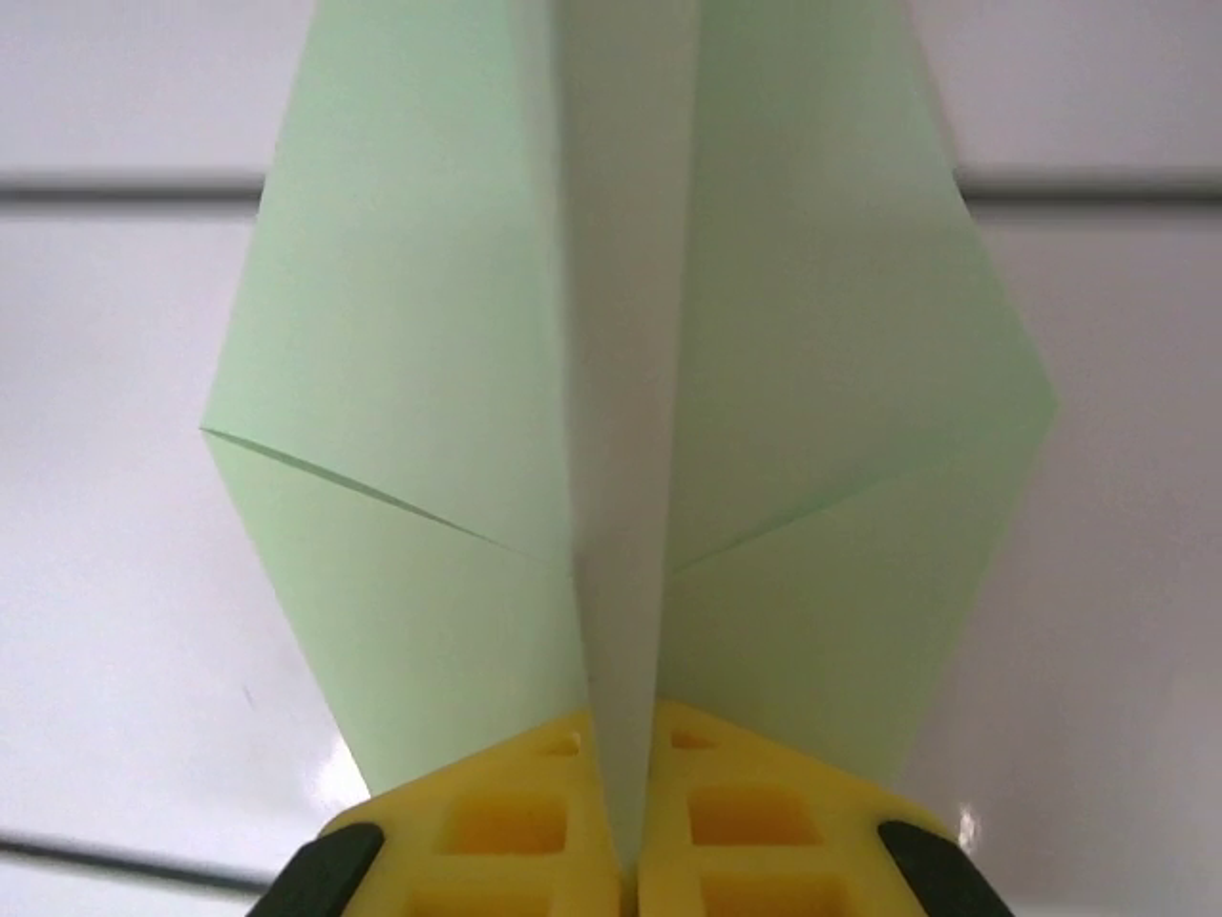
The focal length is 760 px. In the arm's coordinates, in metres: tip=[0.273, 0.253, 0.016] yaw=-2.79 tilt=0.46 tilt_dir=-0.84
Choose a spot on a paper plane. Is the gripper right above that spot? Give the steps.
Paper plane: at (802, 381)
Where the gripper would land: (637, 721)
Error right in the image ≈ 0.022 m
Error up in the image ≈ 0.044 m
Image right, in the arm's axes = (cos(yaw), sin(yaw)) = (cos(-2.79), sin(-2.79)) = (-0.939, -0.344)
Image up, in the arm's axes = (-sin(yaw), cos(yaw)) = (0.344, -0.939)
Move = error right × image right + error up × image up = 0.022 × (-0.939, -0.344) + 0.044 × (0.344, -0.939) = (-0.006, -0.049) m
Target = tip + move = (0.273, 0.253) + (-0.006, -0.049) = (0.267, 0.204) m
Distance to move = √((-0.006)² + (-0.049)²) = 0.049 m
Lined up (within 0.02 m)? 0.049 ≥ 0.02, so no
